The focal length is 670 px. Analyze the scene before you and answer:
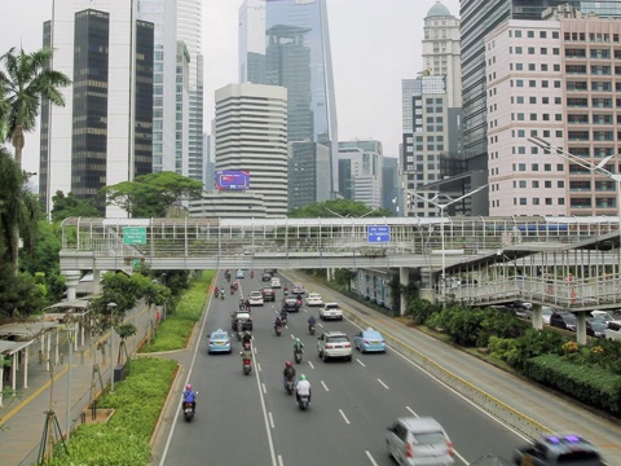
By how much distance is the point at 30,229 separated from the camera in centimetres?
3919

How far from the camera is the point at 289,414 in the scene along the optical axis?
25905mm

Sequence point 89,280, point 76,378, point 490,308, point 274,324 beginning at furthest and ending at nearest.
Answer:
point 89,280, point 274,324, point 490,308, point 76,378

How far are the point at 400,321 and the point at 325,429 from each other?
32911mm

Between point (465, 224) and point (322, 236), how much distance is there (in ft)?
45.8

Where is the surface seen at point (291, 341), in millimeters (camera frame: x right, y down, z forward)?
(-1302, 7505, 46748)

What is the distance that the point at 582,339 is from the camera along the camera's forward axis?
1369 inches

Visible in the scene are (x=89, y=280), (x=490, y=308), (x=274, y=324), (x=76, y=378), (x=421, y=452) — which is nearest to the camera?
(x=421, y=452)

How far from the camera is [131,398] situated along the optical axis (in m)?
26.4

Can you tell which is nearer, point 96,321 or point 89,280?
point 96,321

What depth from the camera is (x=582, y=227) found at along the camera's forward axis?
67.4 meters

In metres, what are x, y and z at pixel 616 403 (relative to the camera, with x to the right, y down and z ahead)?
(10.77, 5.98, 23.69)

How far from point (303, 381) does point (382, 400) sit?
3.56 metres

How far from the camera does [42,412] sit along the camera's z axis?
2617cm

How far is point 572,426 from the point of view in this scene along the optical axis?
76.8 ft

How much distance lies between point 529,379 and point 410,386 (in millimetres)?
5546

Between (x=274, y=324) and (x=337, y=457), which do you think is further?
(x=274, y=324)

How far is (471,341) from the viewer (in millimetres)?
41144

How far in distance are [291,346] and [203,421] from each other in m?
19.8

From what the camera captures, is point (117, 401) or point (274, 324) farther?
point (274, 324)

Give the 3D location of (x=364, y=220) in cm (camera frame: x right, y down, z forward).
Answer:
(508, -117, 6370)

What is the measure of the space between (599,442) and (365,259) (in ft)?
118

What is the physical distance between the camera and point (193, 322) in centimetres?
5364
